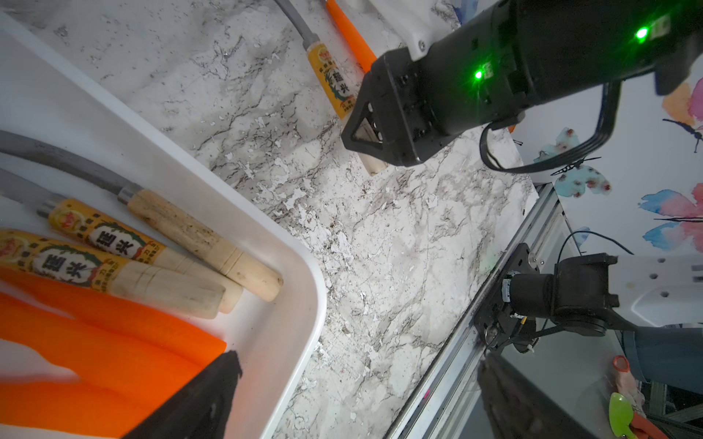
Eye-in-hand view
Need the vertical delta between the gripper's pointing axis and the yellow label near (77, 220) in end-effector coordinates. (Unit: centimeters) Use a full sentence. In the gripper frame, the vertical correction needed to align with the yellow label near (77, 220) is 1.5 cm up.
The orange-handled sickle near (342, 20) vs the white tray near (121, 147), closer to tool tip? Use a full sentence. Of the orange-handled sickle near (342, 20) and the white tray near (121, 147), the fingers are closer to the white tray.
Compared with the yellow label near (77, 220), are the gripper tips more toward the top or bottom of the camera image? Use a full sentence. The gripper tips are closer to the bottom edge than the yellow label near (77, 220).
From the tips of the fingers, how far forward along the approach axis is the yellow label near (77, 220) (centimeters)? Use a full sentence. Along the tool axis, the yellow label near (77, 220) sits beyond the tool tip by 8.6 cm.
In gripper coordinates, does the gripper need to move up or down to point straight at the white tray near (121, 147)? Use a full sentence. To aim directly at the white tray near (121, 147), the end effector must shift, in its own frame, up.
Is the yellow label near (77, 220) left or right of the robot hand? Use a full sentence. With the gripper as reference, the yellow label near (77, 220) sits to the left.
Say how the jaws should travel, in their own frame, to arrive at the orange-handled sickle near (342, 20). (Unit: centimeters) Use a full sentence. In the end effector's own frame, reaching the orange-handled sickle near (342, 20) takes a move of 1.4 cm left, 16.2 cm up and 32.6 cm forward.
